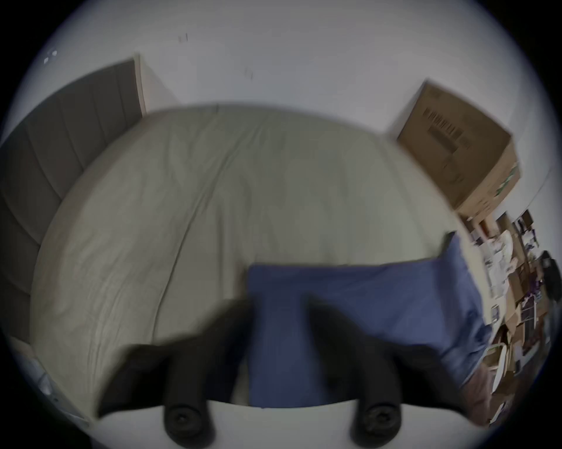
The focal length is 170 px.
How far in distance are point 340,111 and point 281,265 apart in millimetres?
875

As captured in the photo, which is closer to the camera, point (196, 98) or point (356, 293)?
point (356, 293)

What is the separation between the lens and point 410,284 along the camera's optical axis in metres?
0.235

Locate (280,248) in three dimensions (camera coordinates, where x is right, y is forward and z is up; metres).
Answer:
(-0.001, 0.237, -0.033)

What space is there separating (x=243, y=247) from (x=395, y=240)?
29.0cm

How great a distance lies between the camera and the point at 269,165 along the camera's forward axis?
33.9 centimetres

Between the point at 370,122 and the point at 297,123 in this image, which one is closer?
the point at 297,123

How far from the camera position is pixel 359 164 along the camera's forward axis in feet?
1.378

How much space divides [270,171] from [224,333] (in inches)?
12.19

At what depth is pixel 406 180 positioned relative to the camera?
446 millimetres

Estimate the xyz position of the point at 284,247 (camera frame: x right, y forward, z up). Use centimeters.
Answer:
(0.5, 23.8, -3.3)

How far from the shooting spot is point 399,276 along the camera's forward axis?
0.788 ft

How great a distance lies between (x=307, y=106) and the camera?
0.680 m

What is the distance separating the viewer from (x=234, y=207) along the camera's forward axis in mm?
264

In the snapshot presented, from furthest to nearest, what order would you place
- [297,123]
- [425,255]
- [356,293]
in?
[297,123] > [425,255] > [356,293]

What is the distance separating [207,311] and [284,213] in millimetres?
187

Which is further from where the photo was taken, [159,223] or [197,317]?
[159,223]

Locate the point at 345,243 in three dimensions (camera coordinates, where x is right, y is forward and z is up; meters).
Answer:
(0.107, 0.260, -0.030)

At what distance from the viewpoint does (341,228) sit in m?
0.276

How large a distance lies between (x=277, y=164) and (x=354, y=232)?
0.211m

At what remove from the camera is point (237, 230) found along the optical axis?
0.788 feet

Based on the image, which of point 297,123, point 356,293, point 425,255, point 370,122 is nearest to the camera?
point 356,293

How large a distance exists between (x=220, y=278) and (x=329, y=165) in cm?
34.5
